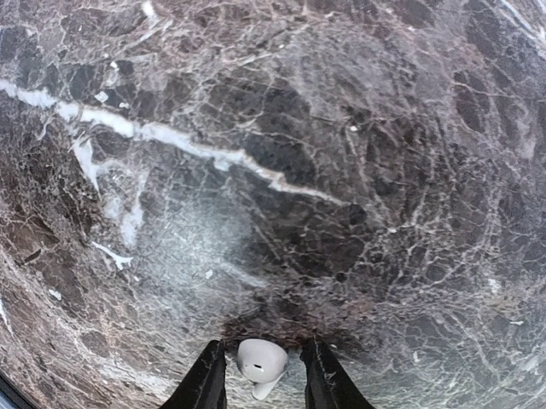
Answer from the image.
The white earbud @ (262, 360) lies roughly 0.3 in from the fingertips.
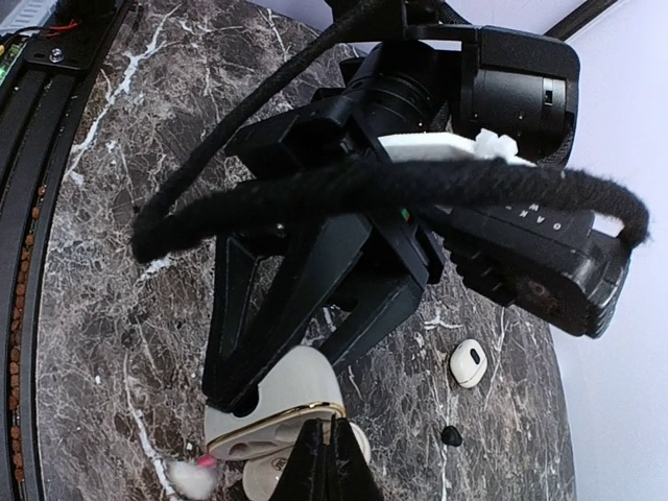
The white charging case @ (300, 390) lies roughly 0.6 in from the fingertips.
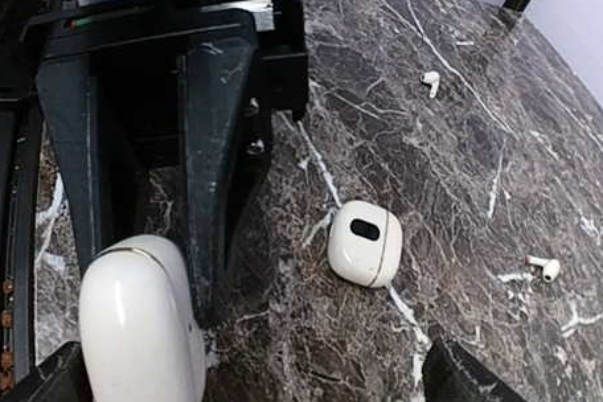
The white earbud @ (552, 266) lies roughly 12.0 in from the fingertips.
